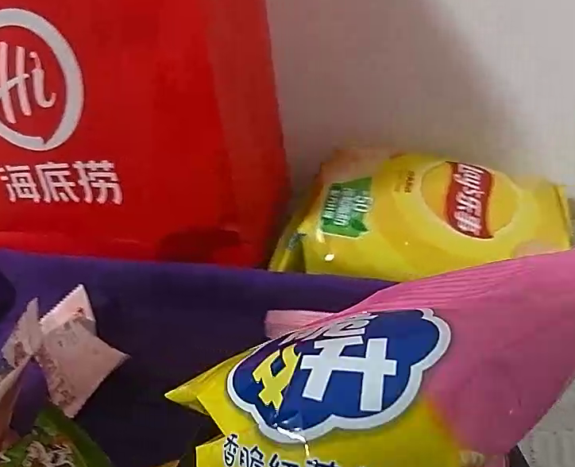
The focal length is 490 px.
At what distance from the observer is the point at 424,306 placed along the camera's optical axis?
84 millimetres

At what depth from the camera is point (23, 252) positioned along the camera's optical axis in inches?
11.99

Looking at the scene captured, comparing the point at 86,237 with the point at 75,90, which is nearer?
the point at 75,90

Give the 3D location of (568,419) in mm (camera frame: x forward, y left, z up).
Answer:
(208, -143, -93)

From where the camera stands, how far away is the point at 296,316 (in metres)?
0.257

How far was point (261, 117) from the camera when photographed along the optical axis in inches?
11.16

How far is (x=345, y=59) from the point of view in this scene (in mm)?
301

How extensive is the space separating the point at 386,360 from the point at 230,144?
0.171m

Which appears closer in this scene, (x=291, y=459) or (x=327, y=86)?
(x=291, y=459)

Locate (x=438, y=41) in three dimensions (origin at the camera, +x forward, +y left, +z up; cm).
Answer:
(28.1, -8.9, 12.3)

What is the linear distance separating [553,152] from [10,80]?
34.3cm

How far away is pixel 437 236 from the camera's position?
0.265 m

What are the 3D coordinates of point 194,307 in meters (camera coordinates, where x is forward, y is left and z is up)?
(0.275, 0.053, -0.041)

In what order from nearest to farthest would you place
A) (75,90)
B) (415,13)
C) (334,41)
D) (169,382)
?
(75,90) < (169,382) < (415,13) < (334,41)

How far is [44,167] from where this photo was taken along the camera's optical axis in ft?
0.841

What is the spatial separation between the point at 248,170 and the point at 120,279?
10.2 centimetres

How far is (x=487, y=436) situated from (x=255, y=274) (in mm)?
201

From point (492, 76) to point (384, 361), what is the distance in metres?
0.271

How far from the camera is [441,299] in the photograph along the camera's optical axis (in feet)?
0.279

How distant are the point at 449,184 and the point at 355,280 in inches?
3.60

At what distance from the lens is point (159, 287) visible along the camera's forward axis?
27.8cm

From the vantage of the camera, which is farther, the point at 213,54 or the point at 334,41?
the point at 334,41

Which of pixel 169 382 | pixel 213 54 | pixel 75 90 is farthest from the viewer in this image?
pixel 169 382
